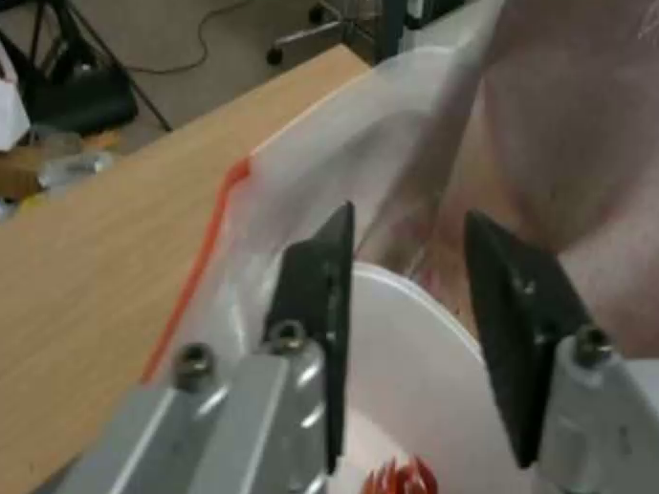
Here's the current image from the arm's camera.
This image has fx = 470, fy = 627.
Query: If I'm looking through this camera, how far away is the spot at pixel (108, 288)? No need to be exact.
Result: Roughly 0.48 metres
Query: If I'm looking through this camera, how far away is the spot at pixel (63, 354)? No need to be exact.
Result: Roughly 0.44 metres
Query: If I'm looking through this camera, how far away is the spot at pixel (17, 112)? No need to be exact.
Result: Roughly 1.56 metres
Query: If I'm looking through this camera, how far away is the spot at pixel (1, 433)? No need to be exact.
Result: Roughly 0.40 metres
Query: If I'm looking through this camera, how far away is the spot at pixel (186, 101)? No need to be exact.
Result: Roughly 2.05 metres
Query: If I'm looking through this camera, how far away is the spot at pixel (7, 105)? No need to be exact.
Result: Roughly 1.53 metres
